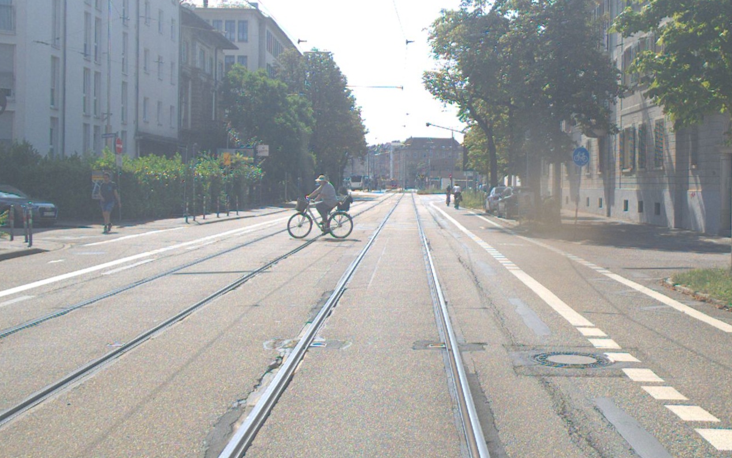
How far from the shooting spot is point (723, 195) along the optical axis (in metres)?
28.8

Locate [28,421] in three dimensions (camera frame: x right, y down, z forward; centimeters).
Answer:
(-212, 115, 614)

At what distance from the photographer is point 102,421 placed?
243 inches

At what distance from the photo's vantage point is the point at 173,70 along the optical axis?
6591 centimetres

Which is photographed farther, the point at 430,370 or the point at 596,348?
the point at 596,348

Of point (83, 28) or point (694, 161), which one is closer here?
point (694, 161)

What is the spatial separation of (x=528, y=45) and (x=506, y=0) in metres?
7.54

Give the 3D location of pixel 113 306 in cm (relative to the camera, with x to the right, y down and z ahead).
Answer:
(-311, 91, 1192)

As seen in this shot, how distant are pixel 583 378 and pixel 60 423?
13.1ft

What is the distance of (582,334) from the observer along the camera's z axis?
9.63 m

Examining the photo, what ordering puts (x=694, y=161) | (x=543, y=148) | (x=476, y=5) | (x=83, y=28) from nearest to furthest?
(x=694, y=161) → (x=543, y=148) → (x=476, y=5) → (x=83, y=28)

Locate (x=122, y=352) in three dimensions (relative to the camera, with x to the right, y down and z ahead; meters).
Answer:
(-2.22, 1.08, 8.85)

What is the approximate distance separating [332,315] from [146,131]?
164 ft

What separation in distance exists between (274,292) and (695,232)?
2051 centimetres

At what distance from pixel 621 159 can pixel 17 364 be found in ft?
117

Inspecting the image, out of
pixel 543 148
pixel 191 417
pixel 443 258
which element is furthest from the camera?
pixel 543 148

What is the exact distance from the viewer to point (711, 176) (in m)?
29.3

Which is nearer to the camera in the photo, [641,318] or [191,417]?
[191,417]

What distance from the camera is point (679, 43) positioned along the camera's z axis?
562 inches

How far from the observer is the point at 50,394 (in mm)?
7078

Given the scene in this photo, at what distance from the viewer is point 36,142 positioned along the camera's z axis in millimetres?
42086

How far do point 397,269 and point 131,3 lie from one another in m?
43.0

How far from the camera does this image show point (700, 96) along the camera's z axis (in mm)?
15069
